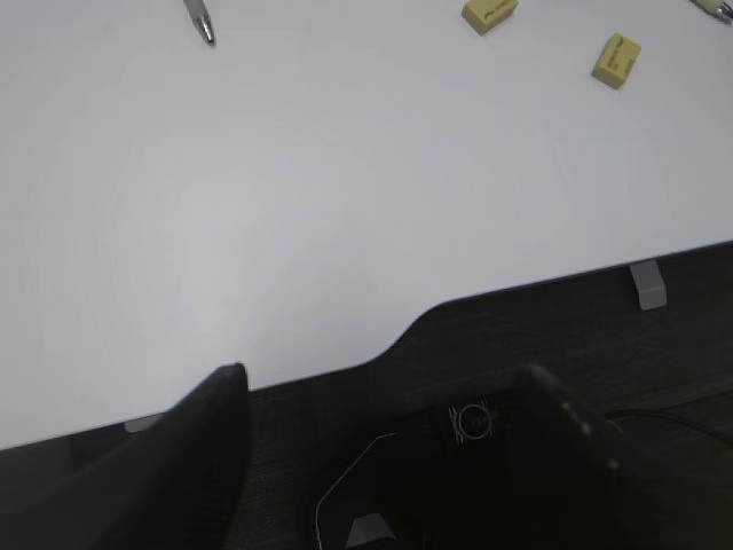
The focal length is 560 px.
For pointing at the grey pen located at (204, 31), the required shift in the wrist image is up.
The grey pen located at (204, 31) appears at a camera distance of 13.7 in.
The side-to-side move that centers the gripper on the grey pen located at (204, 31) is 4.1 in left.
